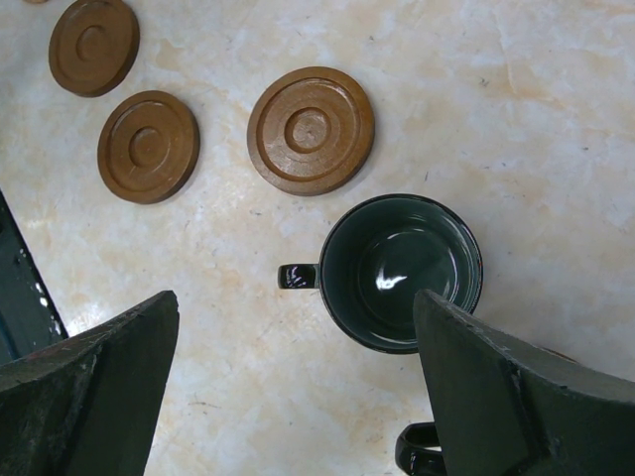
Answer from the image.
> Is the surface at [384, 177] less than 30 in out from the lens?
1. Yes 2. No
1.
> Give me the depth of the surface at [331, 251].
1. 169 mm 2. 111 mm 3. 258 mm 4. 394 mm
3.
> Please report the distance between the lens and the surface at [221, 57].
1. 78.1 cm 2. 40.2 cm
2.
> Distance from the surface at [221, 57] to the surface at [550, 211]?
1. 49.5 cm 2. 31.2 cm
2.
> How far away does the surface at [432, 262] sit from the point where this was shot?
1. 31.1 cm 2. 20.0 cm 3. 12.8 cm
1.
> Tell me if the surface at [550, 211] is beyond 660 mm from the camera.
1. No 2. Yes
1.
